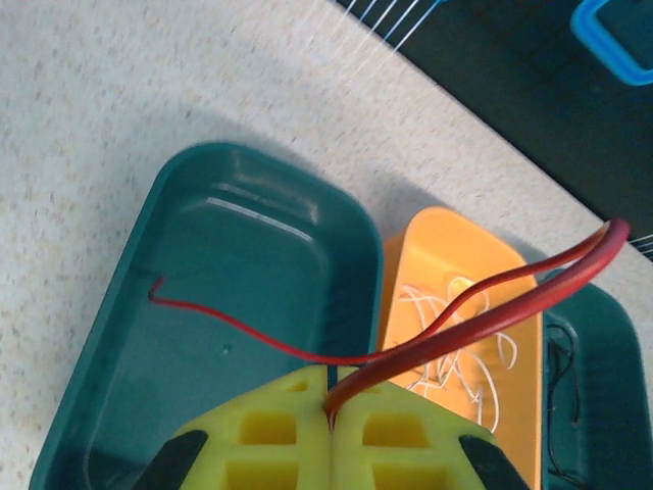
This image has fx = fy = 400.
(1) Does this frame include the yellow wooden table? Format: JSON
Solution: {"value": false}
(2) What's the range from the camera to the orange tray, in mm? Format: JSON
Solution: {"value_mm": 376}
